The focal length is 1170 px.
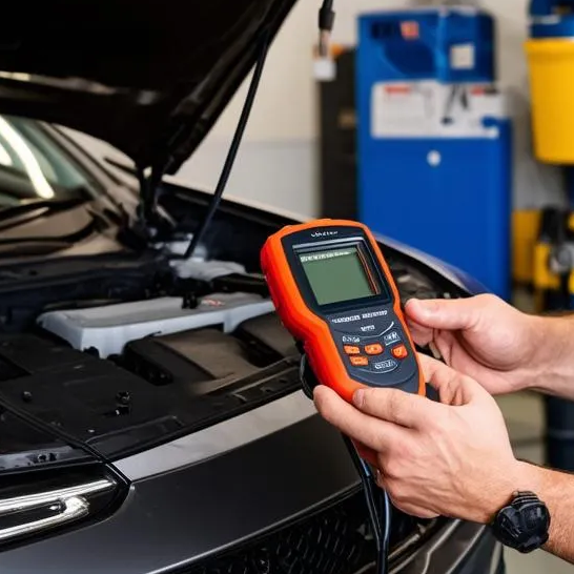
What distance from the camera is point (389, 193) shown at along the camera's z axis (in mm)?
5008

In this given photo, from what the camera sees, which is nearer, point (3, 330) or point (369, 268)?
point (369, 268)

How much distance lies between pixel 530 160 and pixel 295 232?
4254 mm

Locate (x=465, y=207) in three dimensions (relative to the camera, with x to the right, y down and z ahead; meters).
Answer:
(0.74, -0.33, 4.81)

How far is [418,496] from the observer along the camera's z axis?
3.89ft

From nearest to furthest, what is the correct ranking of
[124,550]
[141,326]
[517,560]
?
[124,550] < [141,326] < [517,560]

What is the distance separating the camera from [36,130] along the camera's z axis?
8.33 ft

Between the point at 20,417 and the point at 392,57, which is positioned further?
the point at 392,57

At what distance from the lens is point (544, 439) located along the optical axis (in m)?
3.90

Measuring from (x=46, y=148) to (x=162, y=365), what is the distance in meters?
0.99

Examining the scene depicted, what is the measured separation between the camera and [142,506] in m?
1.30

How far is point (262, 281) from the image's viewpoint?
6.75ft

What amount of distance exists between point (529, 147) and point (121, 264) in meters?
3.75

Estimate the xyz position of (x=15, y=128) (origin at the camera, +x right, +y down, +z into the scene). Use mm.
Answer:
(-568, -332, 2504)

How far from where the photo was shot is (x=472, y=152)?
476 cm

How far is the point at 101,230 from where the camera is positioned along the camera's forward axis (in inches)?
90.9

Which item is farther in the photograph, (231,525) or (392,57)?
(392,57)

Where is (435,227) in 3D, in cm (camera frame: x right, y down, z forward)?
(63, -25, 490)

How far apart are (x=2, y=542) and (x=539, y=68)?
3171 mm

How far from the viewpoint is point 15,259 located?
203 cm

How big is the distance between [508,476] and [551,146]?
3035 mm

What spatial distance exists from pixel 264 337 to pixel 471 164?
123 inches

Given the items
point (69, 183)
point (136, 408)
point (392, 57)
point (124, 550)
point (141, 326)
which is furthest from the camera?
point (392, 57)
